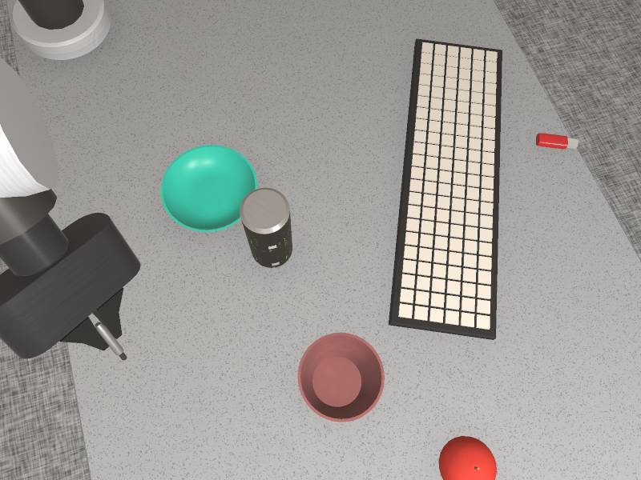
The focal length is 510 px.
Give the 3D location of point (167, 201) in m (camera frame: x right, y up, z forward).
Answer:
(-0.196, 0.050, 0.660)

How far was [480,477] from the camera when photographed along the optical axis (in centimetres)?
53.2

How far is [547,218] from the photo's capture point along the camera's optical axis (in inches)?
27.23

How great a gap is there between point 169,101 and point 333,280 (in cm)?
35.2

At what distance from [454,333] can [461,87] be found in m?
0.353

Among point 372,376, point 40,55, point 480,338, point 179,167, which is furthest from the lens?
point 40,55

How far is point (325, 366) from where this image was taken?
2.016 feet

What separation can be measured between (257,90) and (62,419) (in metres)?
1.148

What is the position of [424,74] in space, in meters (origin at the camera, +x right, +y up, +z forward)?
(0.151, 0.242, 0.747)

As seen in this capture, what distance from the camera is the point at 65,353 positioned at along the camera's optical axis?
57.67 inches

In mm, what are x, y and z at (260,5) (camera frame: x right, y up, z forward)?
(-94, 365, 798)

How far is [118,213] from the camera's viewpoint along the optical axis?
2.218 feet

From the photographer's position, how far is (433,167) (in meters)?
0.694

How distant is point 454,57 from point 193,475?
0.657 meters

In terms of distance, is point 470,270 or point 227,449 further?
point 470,270

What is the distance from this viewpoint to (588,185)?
711mm

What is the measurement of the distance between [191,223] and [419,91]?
1.209 feet

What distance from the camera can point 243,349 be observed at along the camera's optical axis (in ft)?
2.041

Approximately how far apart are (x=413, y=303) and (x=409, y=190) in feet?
0.506

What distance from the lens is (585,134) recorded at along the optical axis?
175.8 centimetres

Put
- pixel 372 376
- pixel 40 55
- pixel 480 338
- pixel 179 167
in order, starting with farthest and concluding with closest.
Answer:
pixel 40 55
pixel 179 167
pixel 480 338
pixel 372 376
